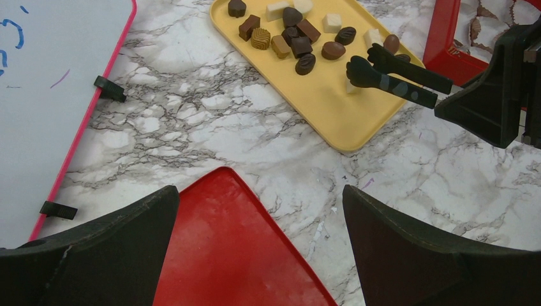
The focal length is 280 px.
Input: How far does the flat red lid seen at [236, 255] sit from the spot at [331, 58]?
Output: 31.4 cm.
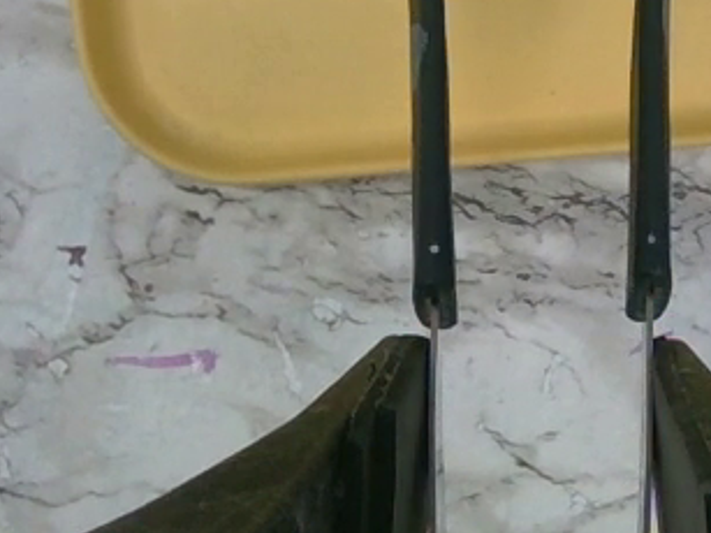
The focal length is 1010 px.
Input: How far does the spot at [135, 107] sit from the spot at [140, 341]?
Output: 5.8 cm.
